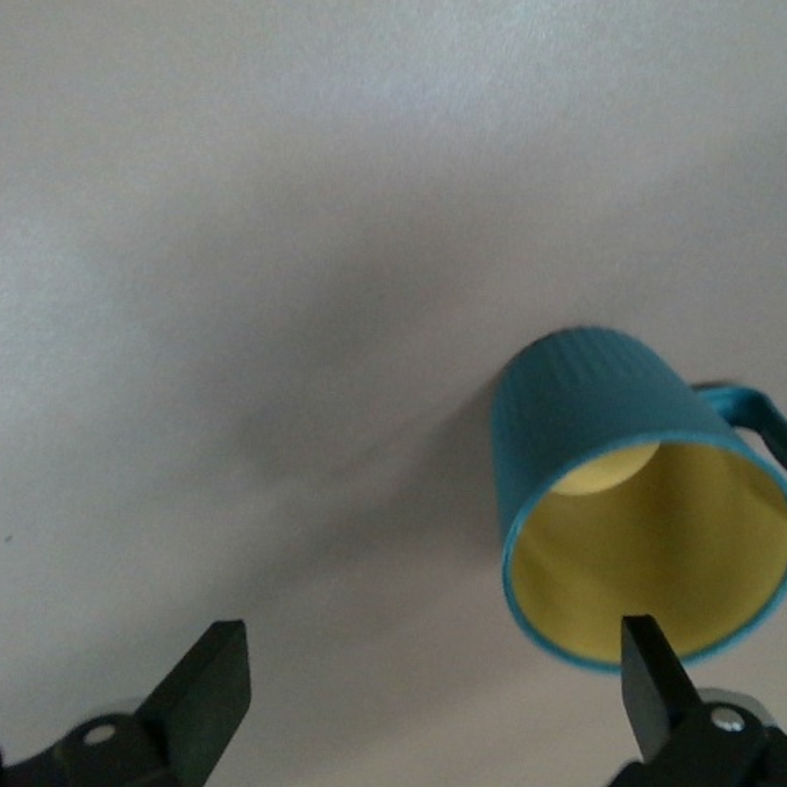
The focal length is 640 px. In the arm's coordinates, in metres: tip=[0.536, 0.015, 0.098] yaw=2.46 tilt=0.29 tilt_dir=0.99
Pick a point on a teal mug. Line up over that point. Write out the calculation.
Teal mug: at (641, 509)
Going straight down, the gripper lands at: (442, 439)
Error right in the image ≈ 0.079 m
Error up in the image ≈ -0.022 m
Image right, in the arm's axes = (cos(yaw), sin(yaw)) = (cos(2.46), sin(2.46)) = (-0.777, 0.630)
Image up, in the arm's axes = (-sin(yaw), cos(yaw)) = (-0.630, -0.777)
Move = error right × image right + error up × image up = 0.079 × (-0.777, 0.630) + (-0.022) × (-0.630, -0.777) = (-0.048, 0.067) m
Goal = tip + move = (0.536, 0.015) + (-0.048, 0.067) = (0.488, 0.082) m
Length of the move = √((-0.048)² + 0.067²) = 0.082 m
Already lined up (within 0.02 m)? 0.082 ≥ 0.02, so no
